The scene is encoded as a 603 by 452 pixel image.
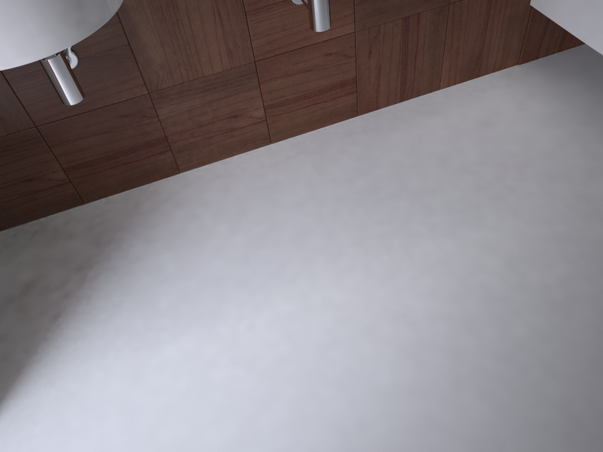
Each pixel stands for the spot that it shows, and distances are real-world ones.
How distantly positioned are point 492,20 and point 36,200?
1556 mm

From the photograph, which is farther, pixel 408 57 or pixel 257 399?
pixel 408 57

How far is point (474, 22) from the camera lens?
5.55 feet

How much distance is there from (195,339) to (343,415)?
16.5 inches

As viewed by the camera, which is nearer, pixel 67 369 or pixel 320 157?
pixel 67 369

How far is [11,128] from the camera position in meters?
1.40

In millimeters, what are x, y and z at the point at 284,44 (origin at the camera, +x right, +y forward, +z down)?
(-49, 1510, -525)

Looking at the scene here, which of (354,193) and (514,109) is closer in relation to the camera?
(354,193)

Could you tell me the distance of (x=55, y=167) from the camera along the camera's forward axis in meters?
1.54

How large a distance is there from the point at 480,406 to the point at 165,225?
996 millimetres

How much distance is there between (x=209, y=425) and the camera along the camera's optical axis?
46.2 inches

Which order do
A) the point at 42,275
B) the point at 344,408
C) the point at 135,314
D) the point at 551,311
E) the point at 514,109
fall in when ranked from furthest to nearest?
the point at 514,109, the point at 42,275, the point at 135,314, the point at 551,311, the point at 344,408

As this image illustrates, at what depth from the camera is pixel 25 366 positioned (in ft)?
4.33

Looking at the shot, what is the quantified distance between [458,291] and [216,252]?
67 centimetres

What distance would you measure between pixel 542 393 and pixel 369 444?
40 centimetres

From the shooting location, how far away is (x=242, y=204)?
1597 mm

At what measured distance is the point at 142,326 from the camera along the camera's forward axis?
136cm

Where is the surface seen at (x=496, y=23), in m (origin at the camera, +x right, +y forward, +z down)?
(0.64, 1.72, -0.67)

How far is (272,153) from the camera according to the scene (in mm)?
1730

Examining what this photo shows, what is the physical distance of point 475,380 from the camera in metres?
1.18

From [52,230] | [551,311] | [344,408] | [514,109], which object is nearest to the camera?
[344,408]

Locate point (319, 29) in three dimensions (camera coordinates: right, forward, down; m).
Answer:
(0.04, 1.31, -0.49)

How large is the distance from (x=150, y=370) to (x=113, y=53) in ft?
2.67
